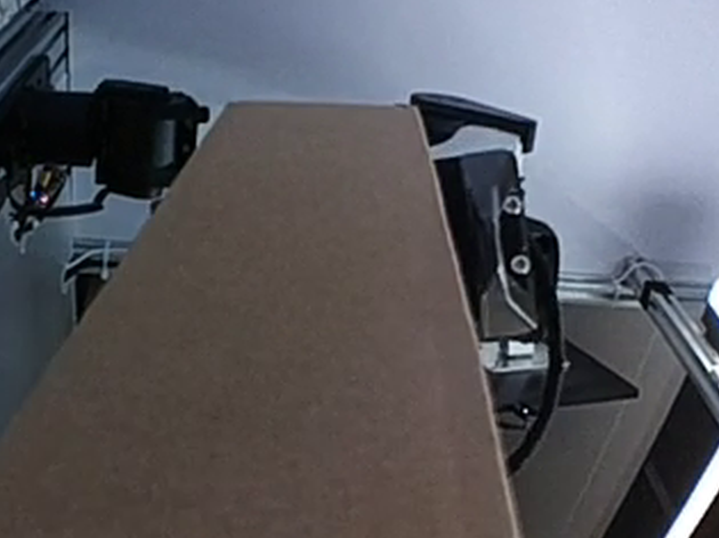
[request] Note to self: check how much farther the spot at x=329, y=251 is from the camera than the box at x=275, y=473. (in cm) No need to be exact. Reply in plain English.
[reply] Along the optical axis, the spot at x=329, y=251 lies beyond the box at x=275, y=473 by 5 centimetres.
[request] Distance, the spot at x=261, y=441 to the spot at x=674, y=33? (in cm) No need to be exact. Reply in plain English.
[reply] The spot at x=261, y=441 and the spot at x=674, y=33 sit about 88 centimetres from each other.
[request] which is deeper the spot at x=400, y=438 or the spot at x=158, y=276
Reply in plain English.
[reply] Checking the spot at x=400, y=438 against the spot at x=158, y=276, the farther from the camera turns out to be the spot at x=158, y=276.
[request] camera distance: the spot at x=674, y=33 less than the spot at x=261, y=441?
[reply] No
